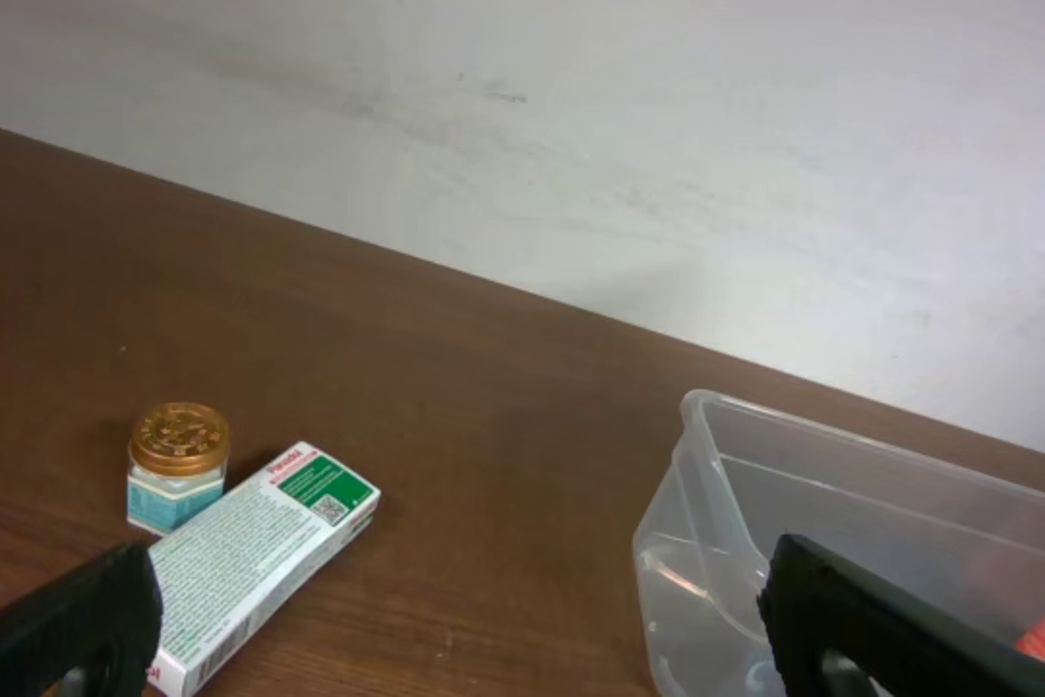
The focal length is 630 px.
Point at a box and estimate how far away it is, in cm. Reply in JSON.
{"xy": [237, 560], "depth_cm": 24.8}
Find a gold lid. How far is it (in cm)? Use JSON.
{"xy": [180, 436], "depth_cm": 26.6}
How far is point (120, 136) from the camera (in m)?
0.615
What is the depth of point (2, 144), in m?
0.593
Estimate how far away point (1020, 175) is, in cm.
54.4
